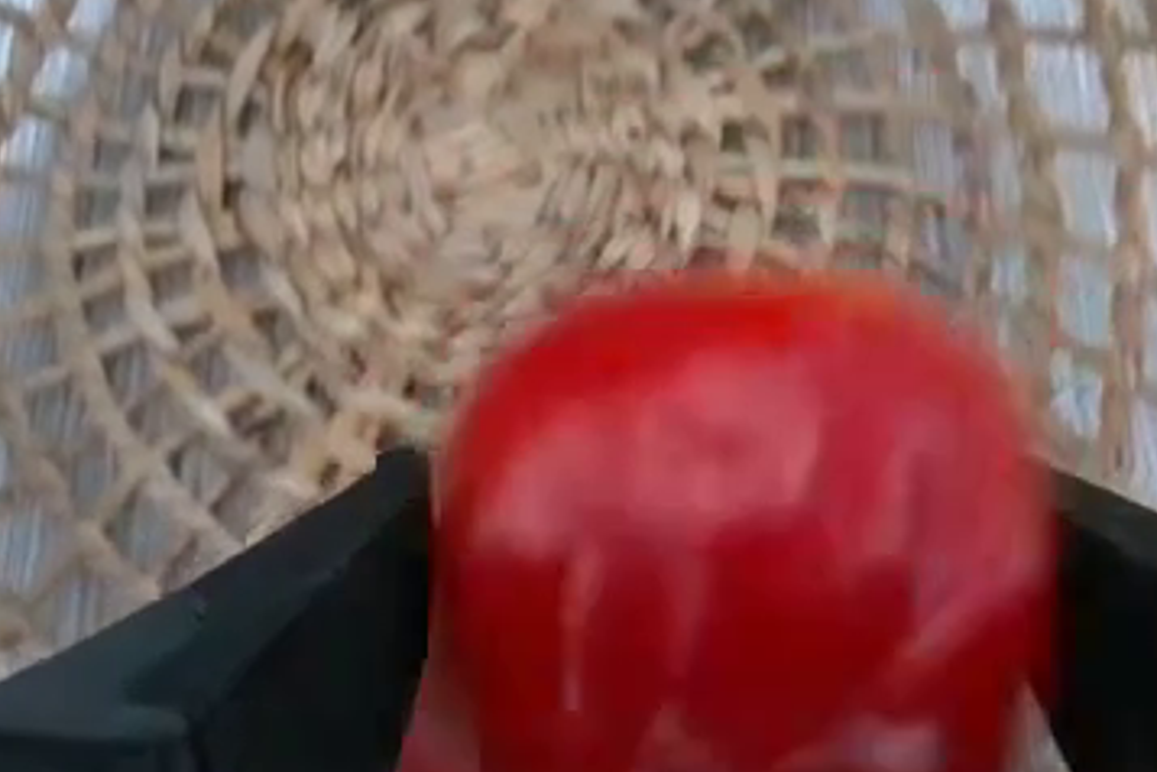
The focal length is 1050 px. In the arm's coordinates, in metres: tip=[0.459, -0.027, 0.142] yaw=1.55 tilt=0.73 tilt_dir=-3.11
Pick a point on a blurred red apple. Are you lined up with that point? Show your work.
Blurred red apple: at (730, 572)
Going straight down, the gripper lands at: (730, 492)
Gap right in the image ≈ -0.001 m
Gap up in the image ≈ -0.012 m
Image right, in the arm's axes = (cos(yaw), sin(yaw)) = (cos(1.55), sin(1.55)) = (0.021, 1.000)
Image up, in the arm's axes = (-sin(yaw), cos(yaw)) = (-1.000, 0.021)
Move = gap right × image right + gap up × image up = -0.001 × (0.021, 1.000) + (-0.012) × (-1.000, 0.021) = (0.012, -0.001) m
Goal = tip + move = (0.459, -0.027) + (0.012, -0.001) = (0.471, -0.028) m
Distance to move = √(0.012² + (-0.001)²) = 0.012 m
Lined up (within 0.02 m)? 0.012 < 0.02, so yes
